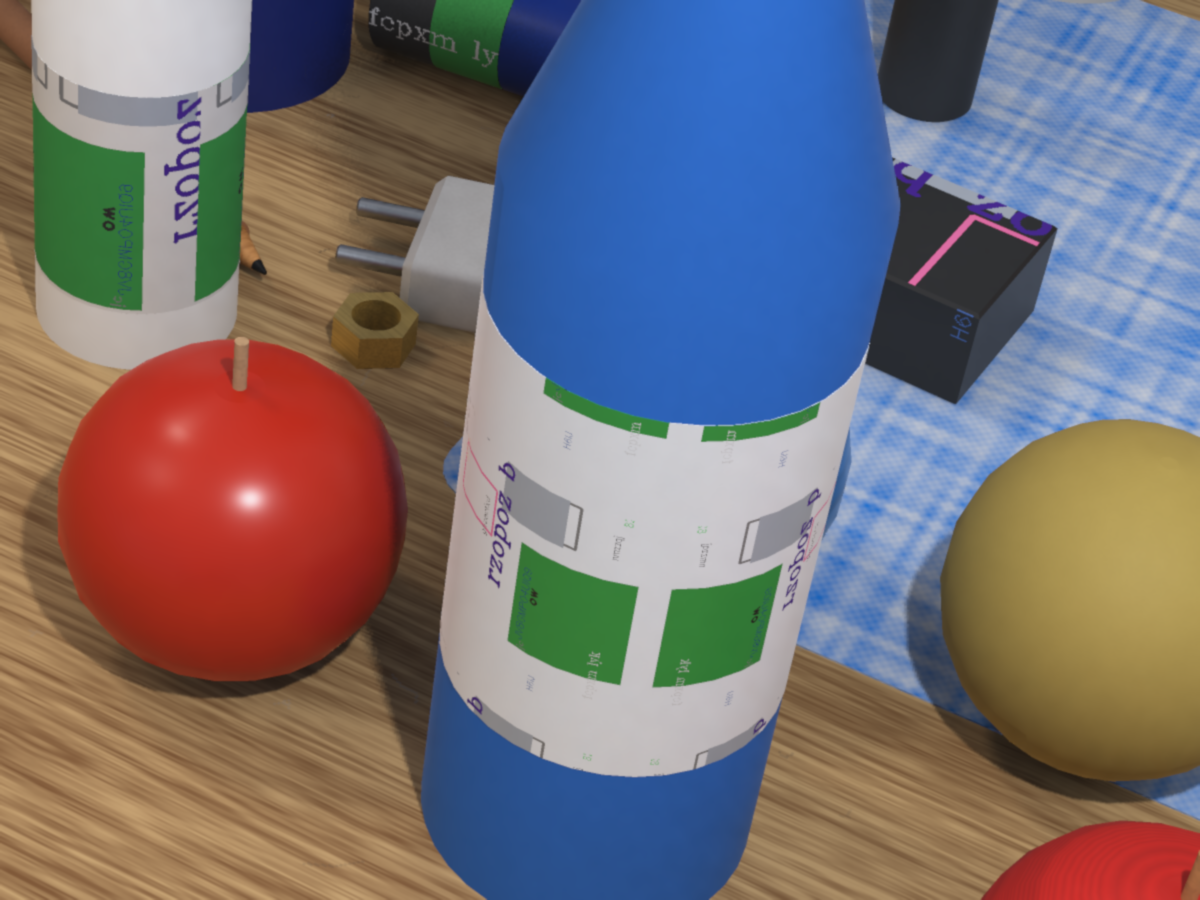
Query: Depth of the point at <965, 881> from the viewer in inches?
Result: 18.7 inches
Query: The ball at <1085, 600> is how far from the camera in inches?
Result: 18.0 inches
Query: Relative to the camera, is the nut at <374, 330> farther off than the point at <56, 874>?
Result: yep
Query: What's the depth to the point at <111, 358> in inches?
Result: 21.7 inches
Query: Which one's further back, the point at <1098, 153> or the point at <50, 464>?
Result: the point at <1098, 153>
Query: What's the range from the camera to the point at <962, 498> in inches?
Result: 21.9 inches
